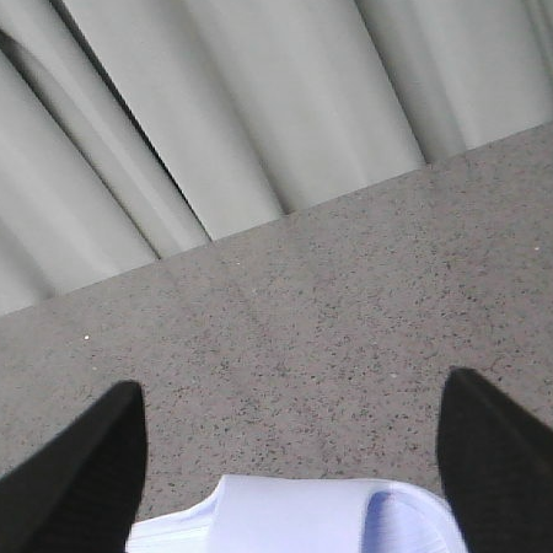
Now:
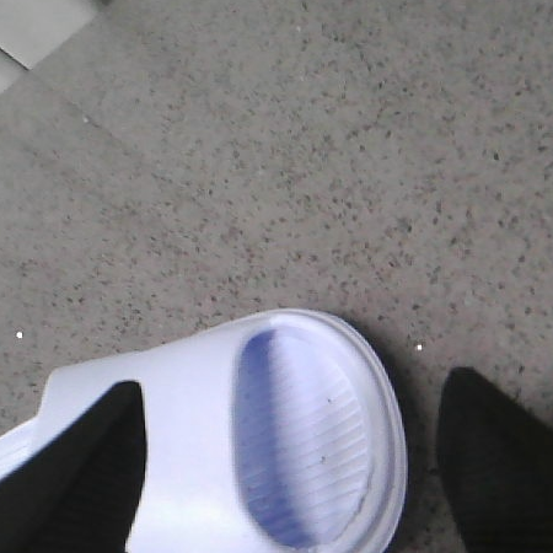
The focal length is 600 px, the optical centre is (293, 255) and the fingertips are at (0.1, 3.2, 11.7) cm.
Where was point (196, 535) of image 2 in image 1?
out of view
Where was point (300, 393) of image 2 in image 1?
[402, 545]
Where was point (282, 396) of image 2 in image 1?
[387, 544]
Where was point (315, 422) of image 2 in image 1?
out of view
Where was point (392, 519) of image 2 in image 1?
out of view
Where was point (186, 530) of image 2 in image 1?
out of view
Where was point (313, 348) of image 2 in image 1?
[419, 514]
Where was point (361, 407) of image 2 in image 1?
out of view
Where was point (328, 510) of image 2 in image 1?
out of view
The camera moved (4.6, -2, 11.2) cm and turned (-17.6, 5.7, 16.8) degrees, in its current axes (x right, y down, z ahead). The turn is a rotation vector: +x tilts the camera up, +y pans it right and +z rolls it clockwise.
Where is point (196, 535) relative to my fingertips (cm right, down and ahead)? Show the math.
Match in image 1: out of view, so can't triangulate
Estimated depth ≈ 18.0 cm
Right of the camera = (x - centre x) · depth / focal length = (196 - 293) · 18.0 / 600 = -2.9 cm
Down from the camera = (y - centre y) · depth / focal length = (535 - 255) · 18.0 / 600 = 8.4 cm
From the fingertips = (right, down, depth) - fingertips = (-2.9, 8.4, 18.0) - (0.1, 3.2, 11.7) = (-3.0, 5.2, 6.3) cm
Would closing now pinch that exact spot? no
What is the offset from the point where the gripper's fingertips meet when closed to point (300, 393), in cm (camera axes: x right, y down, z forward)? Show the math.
Match in image 1: (402, 545)
Lens distortion: small
Corrected for the turn = (402, 545) rotated by (17.6, -5.7, -16.8) degrees = (381, 311)
Disparity in y = 311 - 393 = -82 px
Pixels from centre = 311 - 255 = 56 px
Depth = (focal length · move down - pixels from centre · move ahead) / disparity = (600 · (-2) - 56 · 11.2) / (-82) = (-1200 - 627.2) / (-82) = -1827.2 / (-82) = 22.3 cm
Right of the camera = (x - centre x) · depth / focal length = (300 - 293) · 22.3 / 600 = 0.3 cm
Down from the camera = (y - centre y) · depth / focal length = (393 - 255) · 22.3 / 600 = 5.1 cm
From the fingertips = (right, down, depth) - fingertips = (0.3, 5.1, 22.3) - (0.1, 3.2, 11.7) = (0.2, 1.9, 10.6) cm
Would closing now pinch that exact spot? no
